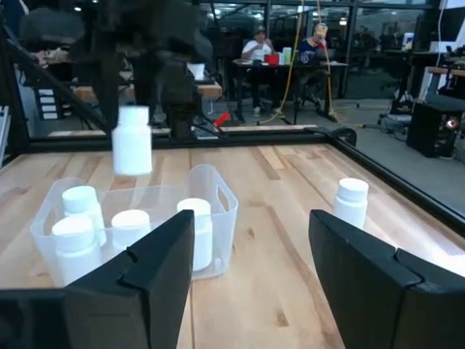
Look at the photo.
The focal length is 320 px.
Query: How far ahead along the tool axis is the sixth bottle at (x=351, y=203) from the TCP? Round it.
Result: roughly 0.26 metres
Query: What is the lateral distance, with direction, from the gripper tips to the sixth bottle at (x=351, y=203)? Round it.
Result: right by 0.14 metres
